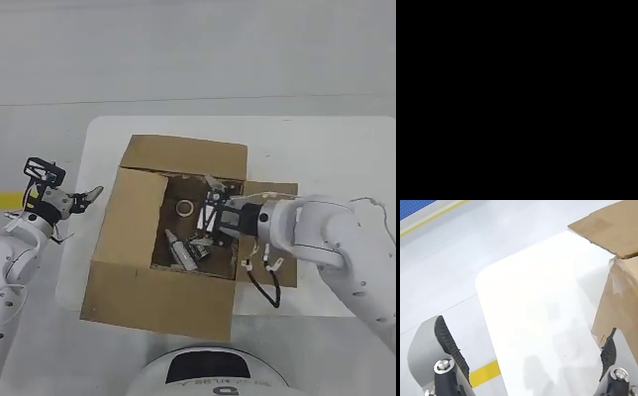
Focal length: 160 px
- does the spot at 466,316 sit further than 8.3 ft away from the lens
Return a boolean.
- False
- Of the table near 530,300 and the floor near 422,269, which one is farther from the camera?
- The floor.
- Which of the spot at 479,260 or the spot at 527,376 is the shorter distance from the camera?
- The spot at 527,376.
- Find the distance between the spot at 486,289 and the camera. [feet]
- About 1.3 ft.
